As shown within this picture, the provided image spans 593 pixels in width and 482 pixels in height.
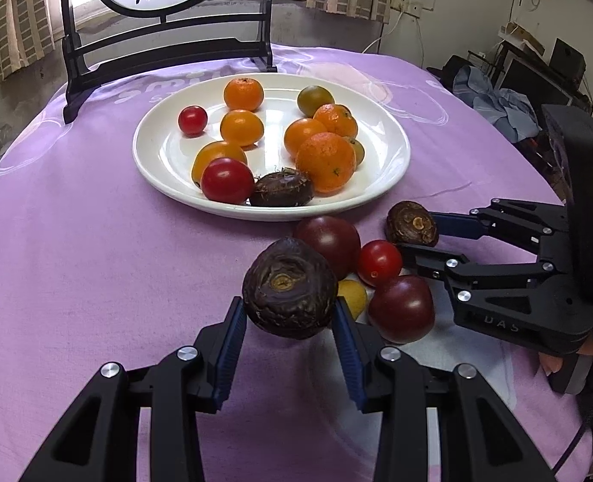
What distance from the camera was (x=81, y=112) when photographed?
280 mm

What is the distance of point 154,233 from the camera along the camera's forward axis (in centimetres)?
16.6

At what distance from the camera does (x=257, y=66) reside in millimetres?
381

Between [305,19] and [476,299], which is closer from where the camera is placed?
[476,299]

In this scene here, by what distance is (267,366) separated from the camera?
5.04 inches

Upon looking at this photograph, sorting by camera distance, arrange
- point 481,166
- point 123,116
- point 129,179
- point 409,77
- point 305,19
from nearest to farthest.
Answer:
point 129,179 → point 123,116 → point 481,166 → point 409,77 → point 305,19

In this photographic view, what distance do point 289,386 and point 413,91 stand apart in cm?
50.1

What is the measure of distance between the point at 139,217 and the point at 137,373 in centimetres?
13.6

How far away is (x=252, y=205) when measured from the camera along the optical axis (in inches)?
6.31

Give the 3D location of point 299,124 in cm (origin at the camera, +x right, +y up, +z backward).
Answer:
(0.3, 9.5, -20.1)

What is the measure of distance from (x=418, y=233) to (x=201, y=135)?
0.709 feet

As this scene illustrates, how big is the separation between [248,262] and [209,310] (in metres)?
0.040

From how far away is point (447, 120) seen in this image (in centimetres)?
34.9

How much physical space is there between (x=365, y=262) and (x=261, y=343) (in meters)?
0.076

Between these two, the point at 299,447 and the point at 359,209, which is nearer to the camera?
the point at 299,447

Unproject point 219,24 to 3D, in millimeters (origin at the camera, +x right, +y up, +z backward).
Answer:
(-287, 826, -718)

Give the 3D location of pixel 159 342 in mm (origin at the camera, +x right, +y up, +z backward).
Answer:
(-76, -57, -125)

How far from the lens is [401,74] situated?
17.87 inches

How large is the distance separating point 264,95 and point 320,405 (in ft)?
1.061

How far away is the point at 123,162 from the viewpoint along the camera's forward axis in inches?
8.09

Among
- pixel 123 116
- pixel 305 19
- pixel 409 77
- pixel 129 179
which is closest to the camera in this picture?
pixel 129 179

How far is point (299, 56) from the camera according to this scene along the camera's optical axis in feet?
1.418
